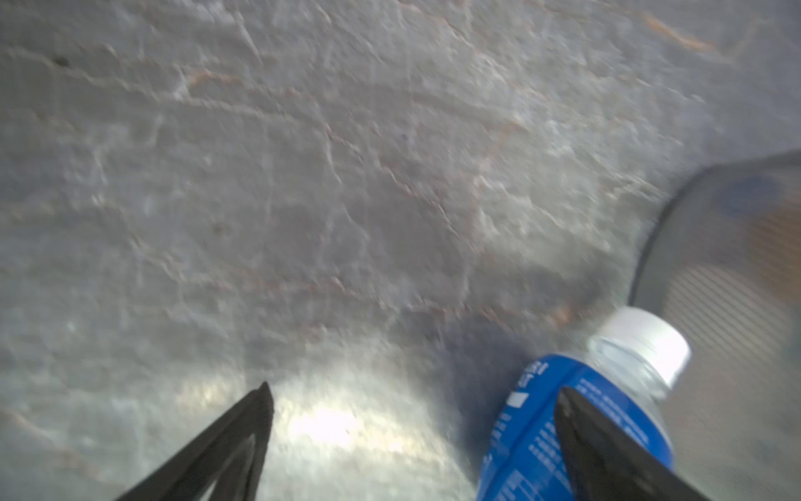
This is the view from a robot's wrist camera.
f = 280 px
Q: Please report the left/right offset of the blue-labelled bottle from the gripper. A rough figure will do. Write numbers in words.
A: Four centimetres to the right
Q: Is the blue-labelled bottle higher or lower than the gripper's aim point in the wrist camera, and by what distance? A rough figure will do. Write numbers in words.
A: Three centimetres down
